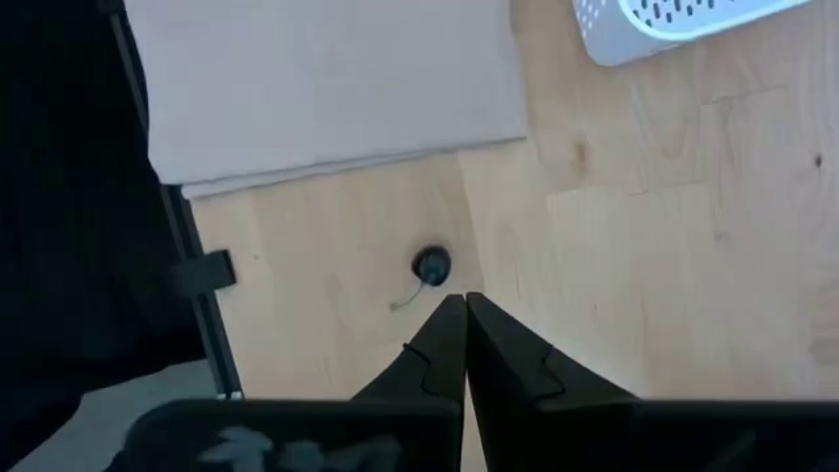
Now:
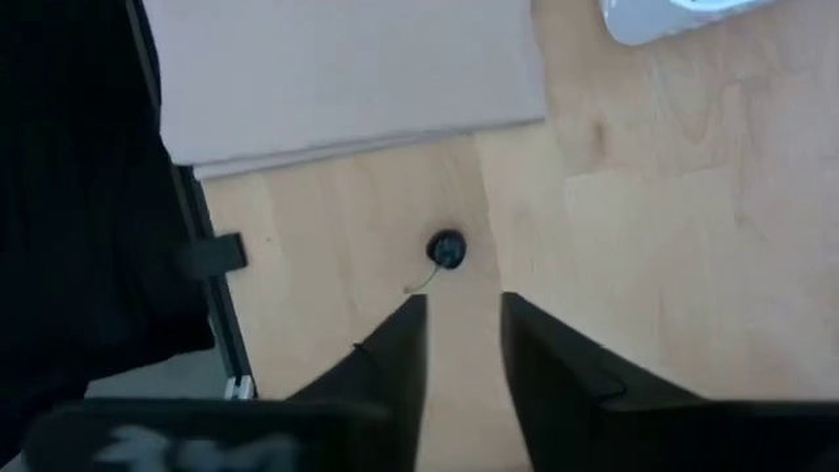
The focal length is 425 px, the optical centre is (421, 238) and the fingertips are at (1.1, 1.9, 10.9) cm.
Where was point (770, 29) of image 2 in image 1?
[745, 49]
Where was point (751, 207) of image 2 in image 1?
[729, 223]
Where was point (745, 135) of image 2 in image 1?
[722, 153]
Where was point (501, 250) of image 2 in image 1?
[486, 266]
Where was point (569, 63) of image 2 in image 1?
[549, 82]
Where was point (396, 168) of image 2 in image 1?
[381, 186]
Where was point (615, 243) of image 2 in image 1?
[597, 258]
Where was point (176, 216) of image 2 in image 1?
[165, 235]
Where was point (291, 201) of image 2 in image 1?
[278, 218]
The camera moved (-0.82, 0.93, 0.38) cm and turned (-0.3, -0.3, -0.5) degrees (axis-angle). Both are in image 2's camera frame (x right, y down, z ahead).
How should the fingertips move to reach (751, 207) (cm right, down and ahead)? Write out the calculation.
Same point in image 1: (729, 223)
Lens distortion: small, but the parallax is too slight for a reliable depth
Estimated depth ≈ 24.8 cm
Right of the camera ≈ 19.5 cm
Down from the camera ≈ -1.8 cm
From the fingertips = (right, down, depth) − fingertips = (19.5, -1.8, 24.8) − (1.1, 1.9, 10.9) = (18.4, -3.7, 13.9) cm
Is that point where the fingertips would close? no
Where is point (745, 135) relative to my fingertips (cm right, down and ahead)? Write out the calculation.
Same point in image 1: (722, 153)
Lens distortion: small
Corrected for the turn = (722, 153) rotated by (0.3, 0.3, 0.5) degrees = (726, 153)
Parallax in x = 726 − 745 = -19 px
Pixels from centre = 726 − 421 = 305 px
Depth = (focal length × move right − pixels from centre × move ahead) / parallax = (425 × (-0.82) − 305 × 0.38) / (-19) = (-348.5 − 115.9) / (-19) = -464.4 / (-19) = 24.4 cm
Right of the camera ≈ 18.8 cm
Down from the camera ≈ -6.0 cm
From the fingertips = (right, down, depth) − fingertips = (18.8, -6.0, 24.4) − (1.1, 1.9, 10.9) = (17.7, -7.9, 13.5) cm
Is that point where the fingertips would close? no
